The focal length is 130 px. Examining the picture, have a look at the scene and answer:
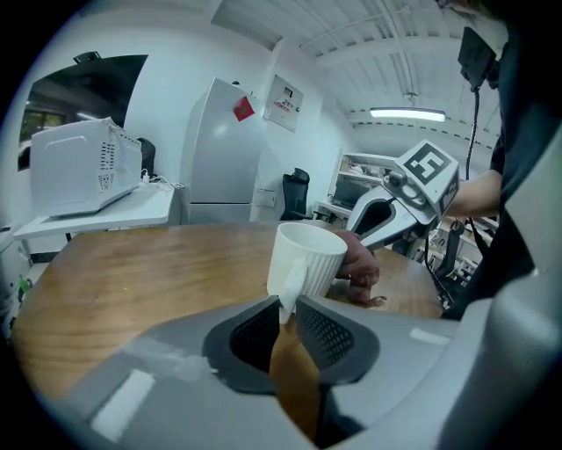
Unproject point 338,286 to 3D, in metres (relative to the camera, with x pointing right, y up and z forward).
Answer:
(0.102, -0.113, 0.228)

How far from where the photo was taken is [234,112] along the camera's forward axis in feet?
2.281

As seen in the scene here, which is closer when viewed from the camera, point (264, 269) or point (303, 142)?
point (264, 269)

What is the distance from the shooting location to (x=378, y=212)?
20.2cm

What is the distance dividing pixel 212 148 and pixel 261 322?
3.165 ft

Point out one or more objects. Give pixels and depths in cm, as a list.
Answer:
- handle [291, 282]: 10.9 cm

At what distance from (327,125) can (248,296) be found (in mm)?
2464

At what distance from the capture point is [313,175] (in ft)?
6.458

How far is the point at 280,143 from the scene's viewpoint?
136.0 cm

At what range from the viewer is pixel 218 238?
308 mm

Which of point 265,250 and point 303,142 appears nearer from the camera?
point 265,250

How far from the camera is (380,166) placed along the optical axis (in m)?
2.163

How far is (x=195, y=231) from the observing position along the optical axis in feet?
1.023

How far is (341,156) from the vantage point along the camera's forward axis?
226.2cm

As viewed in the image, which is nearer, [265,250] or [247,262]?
[247,262]

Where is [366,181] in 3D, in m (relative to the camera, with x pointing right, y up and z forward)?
(1.563, 0.866, 2.218)

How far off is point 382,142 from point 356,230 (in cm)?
323.3

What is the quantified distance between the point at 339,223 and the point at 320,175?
1000 mm
